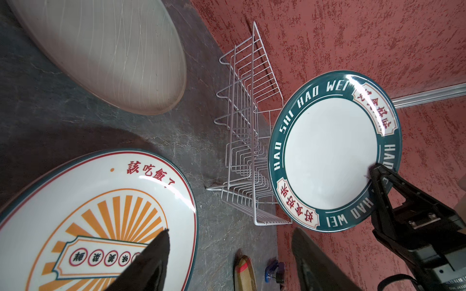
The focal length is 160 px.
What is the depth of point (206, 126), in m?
0.37
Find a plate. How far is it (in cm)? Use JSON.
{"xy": [337, 132], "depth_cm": 20.7}
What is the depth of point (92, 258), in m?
0.15
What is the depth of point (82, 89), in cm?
17.5
